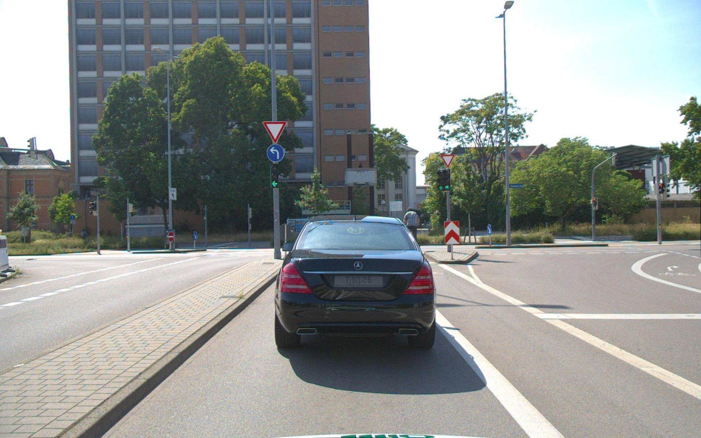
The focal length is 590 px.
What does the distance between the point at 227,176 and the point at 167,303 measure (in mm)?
50997

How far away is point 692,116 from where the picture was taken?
5258cm

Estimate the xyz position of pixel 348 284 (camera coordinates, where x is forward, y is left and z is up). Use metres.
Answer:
(5.94, 0.08, -0.66)

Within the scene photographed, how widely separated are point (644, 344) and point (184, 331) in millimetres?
5658

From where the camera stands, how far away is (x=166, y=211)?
2486 inches

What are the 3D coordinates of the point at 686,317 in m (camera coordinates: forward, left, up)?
(9.27, -5.19, -1.53)

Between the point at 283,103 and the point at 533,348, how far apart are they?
5691 cm

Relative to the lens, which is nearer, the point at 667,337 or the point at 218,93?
the point at 667,337

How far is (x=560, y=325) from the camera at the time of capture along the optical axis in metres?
8.53

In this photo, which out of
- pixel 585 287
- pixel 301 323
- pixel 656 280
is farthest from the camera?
pixel 656 280

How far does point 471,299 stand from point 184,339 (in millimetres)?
6097

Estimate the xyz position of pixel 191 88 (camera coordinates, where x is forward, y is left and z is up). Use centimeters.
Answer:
(5899, 1654, 1215)

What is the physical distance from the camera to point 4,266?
18.2 meters

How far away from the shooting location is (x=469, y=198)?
45.4m

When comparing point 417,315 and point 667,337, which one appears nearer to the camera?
point 417,315

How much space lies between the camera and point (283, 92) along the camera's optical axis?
62637 millimetres

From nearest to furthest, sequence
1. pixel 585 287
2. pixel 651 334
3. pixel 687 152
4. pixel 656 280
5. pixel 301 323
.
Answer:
pixel 301 323 → pixel 651 334 → pixel 585 287 → pixel 656 280 → pixel 687 152

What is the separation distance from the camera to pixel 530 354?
664 cm

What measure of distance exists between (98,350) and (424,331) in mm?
3415

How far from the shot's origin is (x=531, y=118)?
78.0 metres

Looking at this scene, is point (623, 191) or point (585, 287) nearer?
point (585, 287)

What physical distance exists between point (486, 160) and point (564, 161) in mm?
24161

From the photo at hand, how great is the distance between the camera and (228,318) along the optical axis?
27.4 feet
